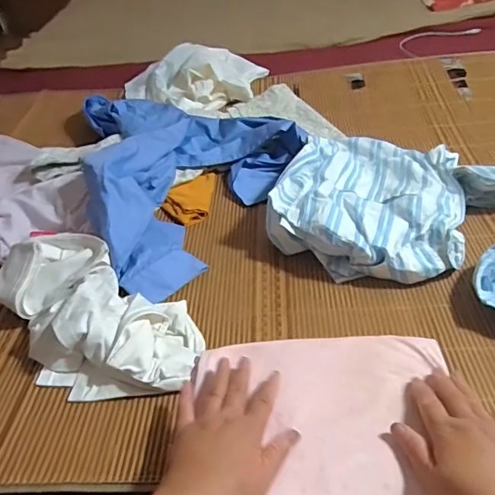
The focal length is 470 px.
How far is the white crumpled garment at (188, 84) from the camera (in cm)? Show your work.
Edges: (125, 96), (268, 72)
Actual size ≈ 35.4 cm
Size in the image = √((268 - 125)² + (96 - 72)²) = 145 px
Depth = focal length · actual size / size in the image = 470 · 35.4 / 145 = 114.7 cm
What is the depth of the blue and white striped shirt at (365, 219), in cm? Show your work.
Edges: (266, 210), (466, 210)
Actual size ≈ 31.3 cm
Size in the image = 466 - 266 = 200 px
Depth = focal length · actual size / size in the image = 470 · 31.3 / 200 = 73.6 cm
